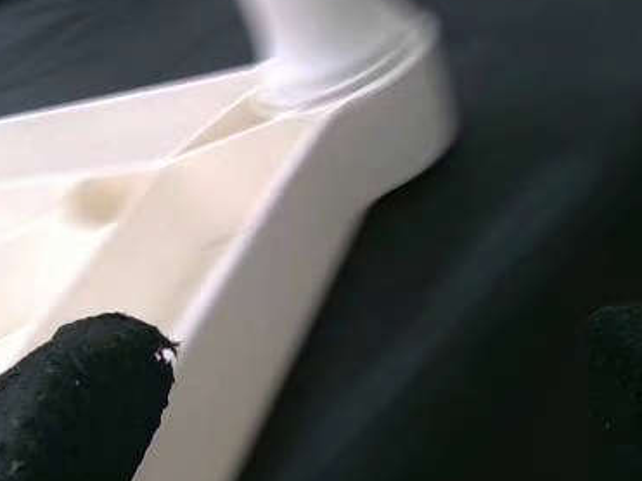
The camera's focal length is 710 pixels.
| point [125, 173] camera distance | 219 mm |
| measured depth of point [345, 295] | 187 mm |
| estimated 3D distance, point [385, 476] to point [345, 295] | 53 mm |
